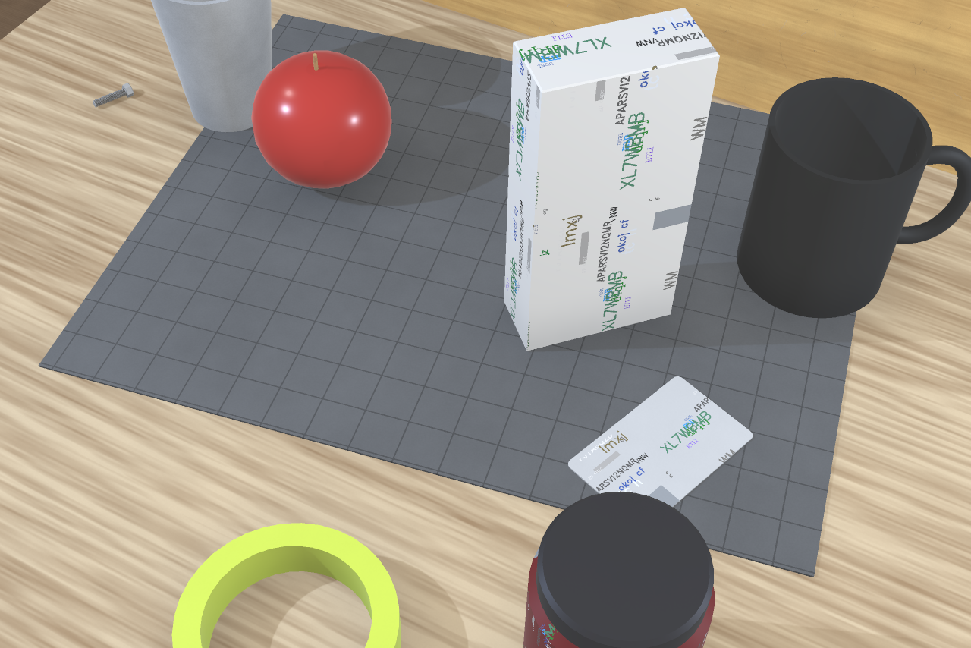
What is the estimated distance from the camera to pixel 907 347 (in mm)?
693

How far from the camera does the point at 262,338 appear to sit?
2.267 ft

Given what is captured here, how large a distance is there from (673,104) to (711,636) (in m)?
0.248

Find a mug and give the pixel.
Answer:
[831, 220]

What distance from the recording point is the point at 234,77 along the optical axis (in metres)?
0.764

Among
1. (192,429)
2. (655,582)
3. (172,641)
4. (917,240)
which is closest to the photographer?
(655,582)

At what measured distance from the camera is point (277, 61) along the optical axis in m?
0.848

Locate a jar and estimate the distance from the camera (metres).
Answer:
[620, 577], 0.481 metres

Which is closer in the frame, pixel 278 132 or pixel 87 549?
pixel 87 549

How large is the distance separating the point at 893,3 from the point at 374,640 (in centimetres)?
74.5

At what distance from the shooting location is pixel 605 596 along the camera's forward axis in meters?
0.476

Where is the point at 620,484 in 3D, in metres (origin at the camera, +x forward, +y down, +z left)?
(0.631, 0.081, -0.068)

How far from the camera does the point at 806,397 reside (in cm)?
66.9

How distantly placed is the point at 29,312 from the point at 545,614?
14.64 inches

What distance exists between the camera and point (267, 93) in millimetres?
723

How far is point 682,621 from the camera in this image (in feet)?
1.540

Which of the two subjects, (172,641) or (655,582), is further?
(172,641)

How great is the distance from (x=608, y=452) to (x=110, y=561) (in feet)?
0.828

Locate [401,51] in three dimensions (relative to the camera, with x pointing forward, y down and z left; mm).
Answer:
(856, -187, 58)
